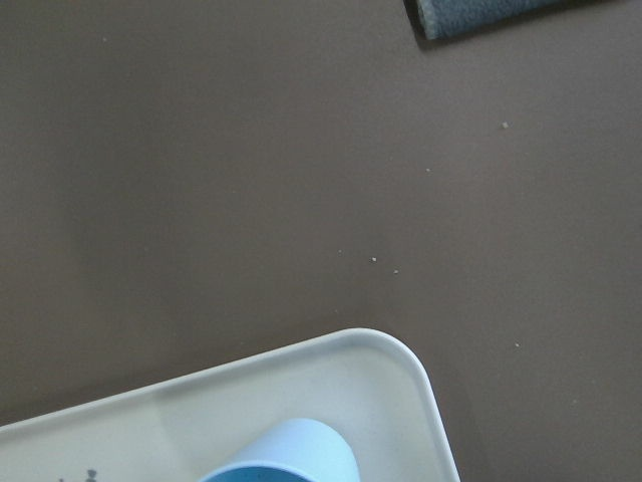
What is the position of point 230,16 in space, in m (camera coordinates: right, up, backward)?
(-0.053, 0.127, -0.265)

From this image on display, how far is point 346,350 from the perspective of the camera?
241mm

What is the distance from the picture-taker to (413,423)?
23.5 cm

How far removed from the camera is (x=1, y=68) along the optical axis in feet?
0.933

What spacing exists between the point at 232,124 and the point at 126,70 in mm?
73

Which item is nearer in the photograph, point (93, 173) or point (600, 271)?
point (600, 271)

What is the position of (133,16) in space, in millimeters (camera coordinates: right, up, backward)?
(-111, 132, -274)

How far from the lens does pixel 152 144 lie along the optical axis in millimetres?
267

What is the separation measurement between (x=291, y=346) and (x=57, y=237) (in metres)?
0.153

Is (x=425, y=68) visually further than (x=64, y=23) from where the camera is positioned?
No

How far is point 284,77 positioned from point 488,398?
7.92 inches

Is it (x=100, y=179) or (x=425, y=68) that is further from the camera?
(x=100, y=179)

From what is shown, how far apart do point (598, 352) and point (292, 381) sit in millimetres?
154

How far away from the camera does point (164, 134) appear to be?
0.875ft

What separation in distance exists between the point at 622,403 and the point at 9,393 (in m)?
0.333

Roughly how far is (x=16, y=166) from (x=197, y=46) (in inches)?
5.16

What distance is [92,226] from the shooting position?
27.0 cm

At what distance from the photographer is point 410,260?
24.3 cm

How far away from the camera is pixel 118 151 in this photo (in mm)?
270

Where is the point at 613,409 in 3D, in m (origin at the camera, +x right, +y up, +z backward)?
(0.142, -0.083, -0.225)

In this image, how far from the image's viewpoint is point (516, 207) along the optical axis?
0.237 metres
